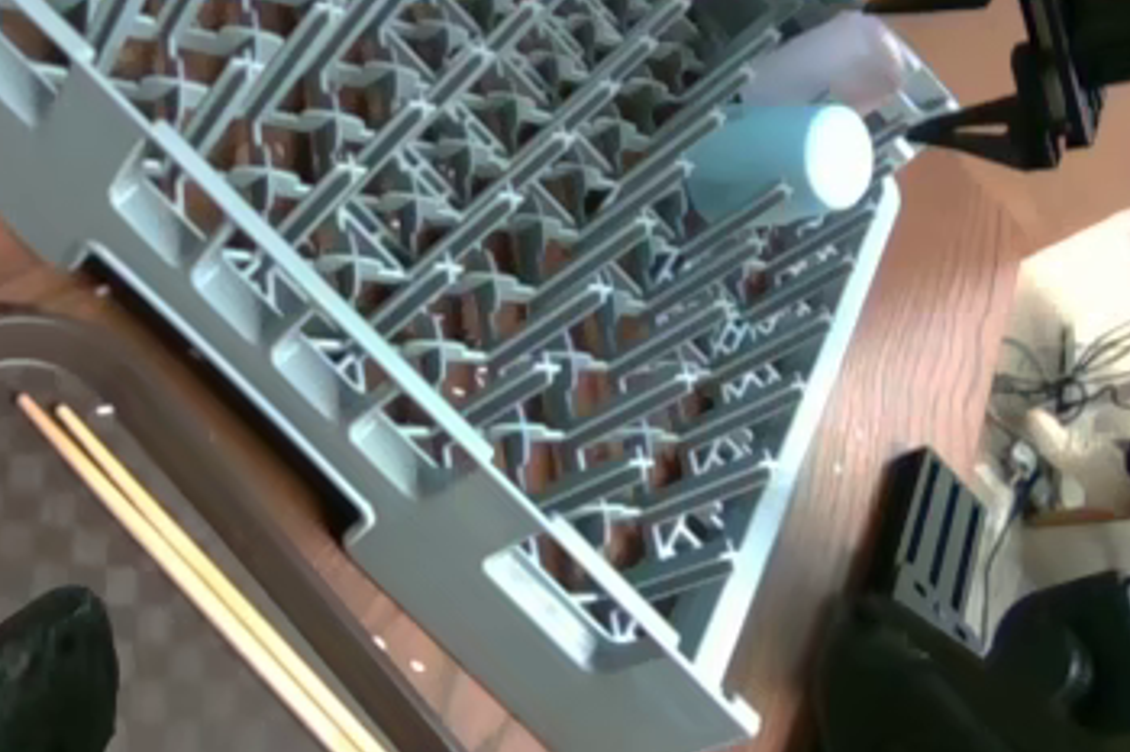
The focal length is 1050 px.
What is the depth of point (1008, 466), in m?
2.426
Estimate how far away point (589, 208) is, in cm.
58.6
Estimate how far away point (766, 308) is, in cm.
60.6
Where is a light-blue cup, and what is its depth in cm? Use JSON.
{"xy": [802, 146], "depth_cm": 55.6}
